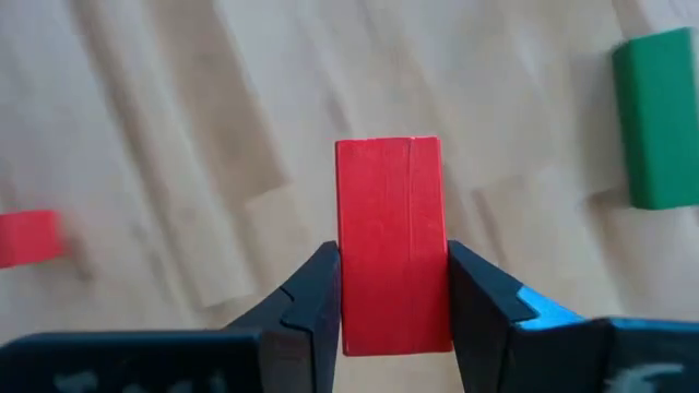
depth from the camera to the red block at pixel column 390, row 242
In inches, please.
3.7
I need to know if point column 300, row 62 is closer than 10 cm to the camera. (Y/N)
N.
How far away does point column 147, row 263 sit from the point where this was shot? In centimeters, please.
21.9
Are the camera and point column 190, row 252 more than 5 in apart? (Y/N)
Y.
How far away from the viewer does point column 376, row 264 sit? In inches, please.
3.7
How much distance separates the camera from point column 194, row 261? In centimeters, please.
21.4
